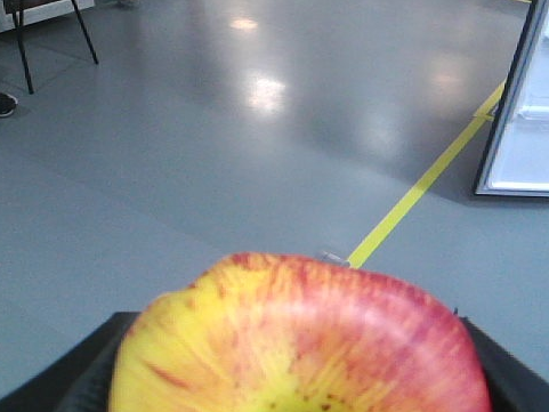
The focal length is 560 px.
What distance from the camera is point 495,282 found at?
1786 mm

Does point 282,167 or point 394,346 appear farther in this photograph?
point 282,167

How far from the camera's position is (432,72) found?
3.237 m

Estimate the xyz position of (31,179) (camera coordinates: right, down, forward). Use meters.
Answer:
(-0.906, -0.097, 2.148)

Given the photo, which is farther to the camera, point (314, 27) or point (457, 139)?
point (314, 27)

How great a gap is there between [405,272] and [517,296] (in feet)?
1.143

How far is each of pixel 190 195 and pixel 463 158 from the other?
1.202 m

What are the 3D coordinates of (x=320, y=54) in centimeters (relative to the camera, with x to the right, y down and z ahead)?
(27.1, -90.6, 337.0)

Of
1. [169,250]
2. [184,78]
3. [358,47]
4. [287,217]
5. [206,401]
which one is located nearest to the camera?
[206,401]

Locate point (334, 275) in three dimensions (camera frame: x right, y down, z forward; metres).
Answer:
(0.010, 0.012, 0.096)

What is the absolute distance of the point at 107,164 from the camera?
88.75 inches

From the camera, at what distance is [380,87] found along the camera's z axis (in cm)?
303.0

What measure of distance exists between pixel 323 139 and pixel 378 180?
1.250ft

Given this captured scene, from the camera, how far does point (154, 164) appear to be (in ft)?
7.451

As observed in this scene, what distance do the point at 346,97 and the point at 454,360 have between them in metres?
2.889

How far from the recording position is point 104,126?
2511 millimetres

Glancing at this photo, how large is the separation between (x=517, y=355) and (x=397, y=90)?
1.804 meters

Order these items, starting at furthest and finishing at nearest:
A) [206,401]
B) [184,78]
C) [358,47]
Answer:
[358,47]
[184,78]
[206,401]

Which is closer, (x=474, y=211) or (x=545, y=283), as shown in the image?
(x=545, y=283)

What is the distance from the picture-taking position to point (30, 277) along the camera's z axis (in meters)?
1.720

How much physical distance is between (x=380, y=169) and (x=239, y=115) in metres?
0.748

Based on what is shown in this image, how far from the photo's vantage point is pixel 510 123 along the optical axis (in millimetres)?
1925

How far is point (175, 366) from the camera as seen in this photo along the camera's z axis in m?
0.086
